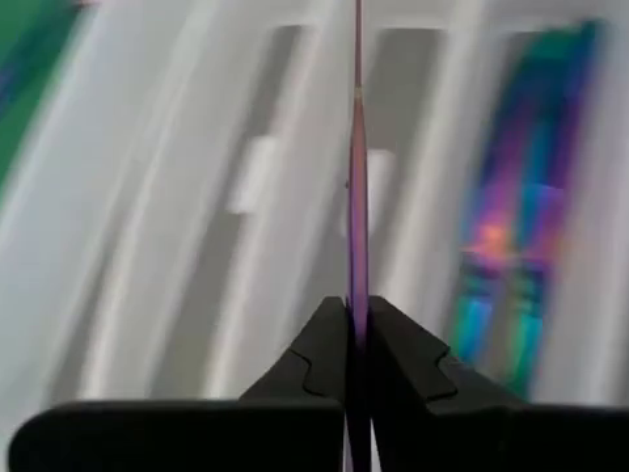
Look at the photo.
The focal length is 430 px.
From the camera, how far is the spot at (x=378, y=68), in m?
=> about 0.208 m
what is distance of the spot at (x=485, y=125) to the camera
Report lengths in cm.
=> about 18.2 cm
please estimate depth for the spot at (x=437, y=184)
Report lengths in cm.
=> about 17.8 cm
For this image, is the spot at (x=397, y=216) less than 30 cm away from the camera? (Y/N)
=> Y
